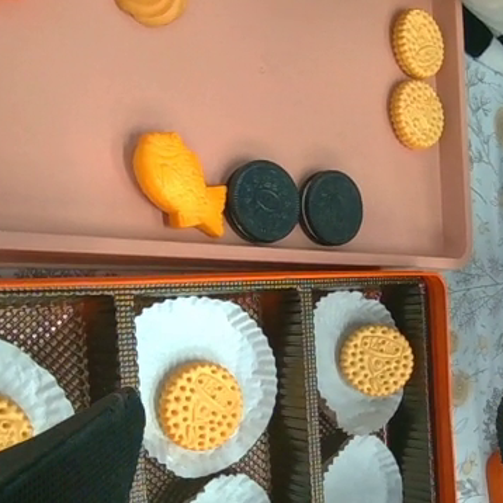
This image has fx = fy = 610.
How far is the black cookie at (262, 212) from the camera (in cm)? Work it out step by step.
True size ~ 4.6 cm
Edge pixels: (262, 160), (262, 242)
Size in the image = 242 - 160 = 82 px
Distance from the camera = focal length * true size / size in the image = 610 * 4.6 / 82 = 34.2 cm
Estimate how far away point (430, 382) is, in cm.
40.9
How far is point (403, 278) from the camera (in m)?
0.393
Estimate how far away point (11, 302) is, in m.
0.270
